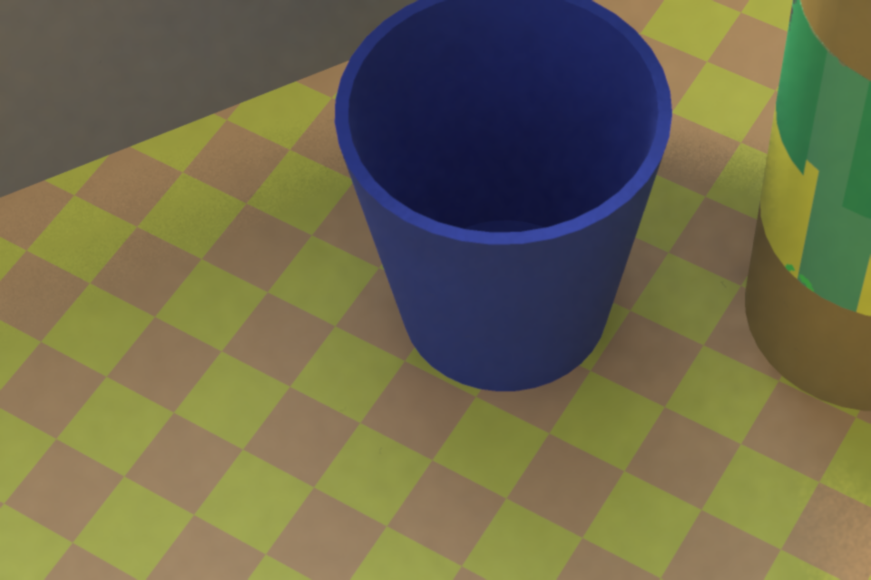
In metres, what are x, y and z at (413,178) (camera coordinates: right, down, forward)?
(-0.005, -0.027, 0.486)

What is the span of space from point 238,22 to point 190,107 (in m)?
0.03

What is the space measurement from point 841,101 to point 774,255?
0.218 feet

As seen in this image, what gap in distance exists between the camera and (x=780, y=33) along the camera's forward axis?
0.55m

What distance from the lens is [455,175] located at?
0.50 meters

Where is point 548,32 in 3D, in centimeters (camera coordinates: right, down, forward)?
(2.6, -5.9, 46.4)

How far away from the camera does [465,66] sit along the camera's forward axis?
473mm

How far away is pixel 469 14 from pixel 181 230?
0.10 meters

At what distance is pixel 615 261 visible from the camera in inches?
17.75

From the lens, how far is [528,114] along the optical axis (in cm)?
48.4

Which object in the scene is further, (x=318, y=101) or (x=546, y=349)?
(x=318, y=101)

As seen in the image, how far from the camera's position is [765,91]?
538 millimetres

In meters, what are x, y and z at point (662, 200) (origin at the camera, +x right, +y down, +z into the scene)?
(0.058, -0.023, 0.519)

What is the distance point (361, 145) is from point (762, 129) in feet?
0.42

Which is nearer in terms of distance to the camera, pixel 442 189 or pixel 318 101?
pixel 442 189

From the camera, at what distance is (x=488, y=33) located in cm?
46.7

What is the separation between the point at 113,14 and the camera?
19.47 inches

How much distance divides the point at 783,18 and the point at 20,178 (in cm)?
20.9

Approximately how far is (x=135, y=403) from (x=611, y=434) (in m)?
0.12

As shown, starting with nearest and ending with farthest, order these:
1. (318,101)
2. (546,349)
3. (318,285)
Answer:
(546,349) → (318,285) → (318,101)

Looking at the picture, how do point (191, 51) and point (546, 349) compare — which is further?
point (191, 51)

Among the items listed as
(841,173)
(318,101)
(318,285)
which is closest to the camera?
(841,173)

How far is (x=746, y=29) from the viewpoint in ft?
1.80
